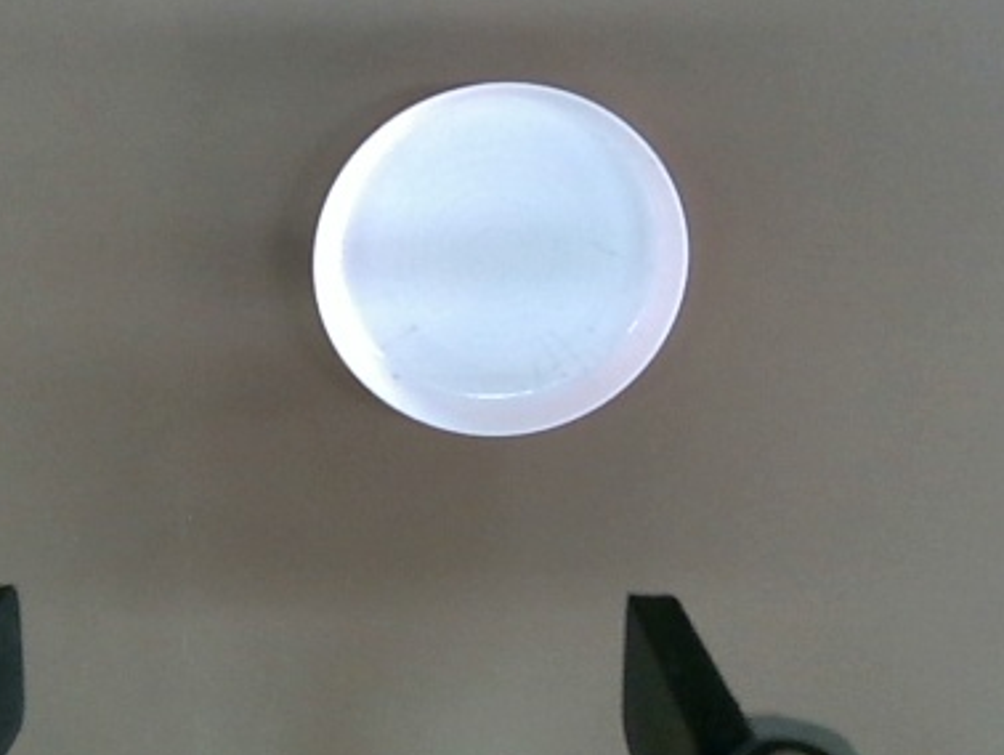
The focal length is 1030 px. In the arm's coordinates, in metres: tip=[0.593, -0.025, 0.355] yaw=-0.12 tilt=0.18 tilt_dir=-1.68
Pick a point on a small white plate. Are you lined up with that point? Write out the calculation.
Small white plate: pixel (503, 232)
Spot straight below the gripper: (367, 159)
Error right in the picture ~ 0.068 m
Error up in the picture ~ -0.042 m
Picture right, in the arm's axes = (cos(yaw), sin(yaw)) = (cos(-0.12), sin(-0.12)) = (0.993, -0.120)
Picture up, in the arm's axes = (-sin(yaw), cos(yaw)) = (0.120, 0.993)
Move = error right * picture right + error up * picture up = 0.068 * (0.993, -0.120) + (-0.042) * (0.120, 0.993) = (0.062, -0.050) m
Target = tip + move = (0.593, -0.025) + (0.062, -0.050) = (0.655, -0.075) m
Distance to move = sqrt(0.062**2 + (-0.050)**2) = 0.080 m
Lined up (within 0.02 m)? 0.080 >= 0.02, so no
